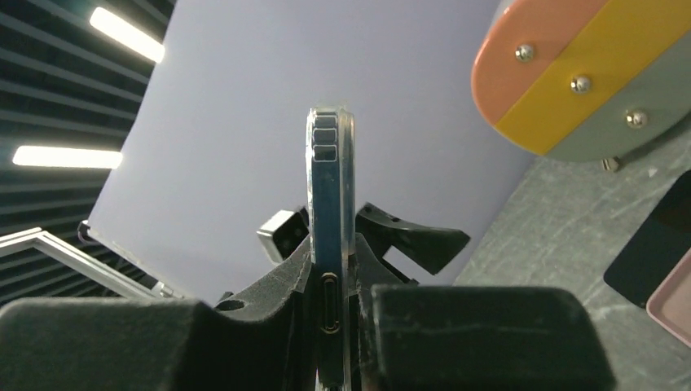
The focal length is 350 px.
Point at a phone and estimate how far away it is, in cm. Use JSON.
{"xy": [329, 156], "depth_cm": 10.1}
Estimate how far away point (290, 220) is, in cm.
34.3
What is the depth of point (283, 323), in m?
0.06
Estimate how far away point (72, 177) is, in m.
2.62
